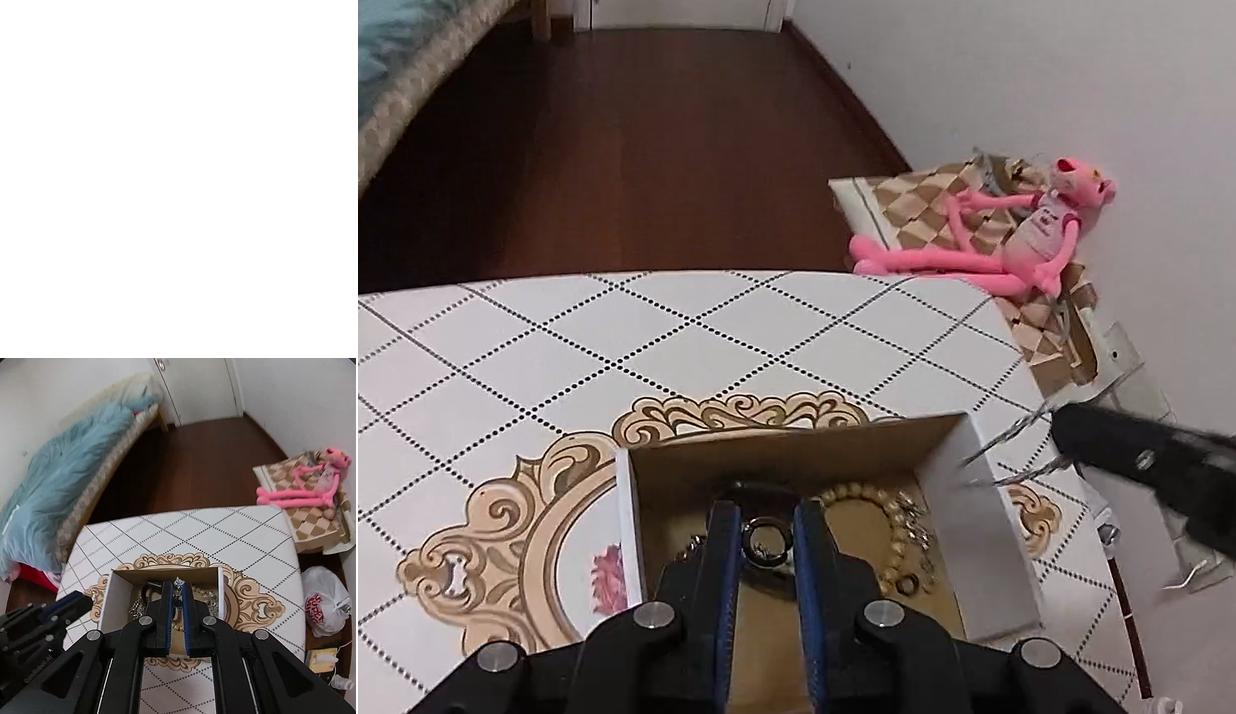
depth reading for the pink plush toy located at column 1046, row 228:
29.2 in.
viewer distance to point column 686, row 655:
2.6 in.
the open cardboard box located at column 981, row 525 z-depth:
9.7 in.
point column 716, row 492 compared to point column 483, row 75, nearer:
Point column 716, row 492.
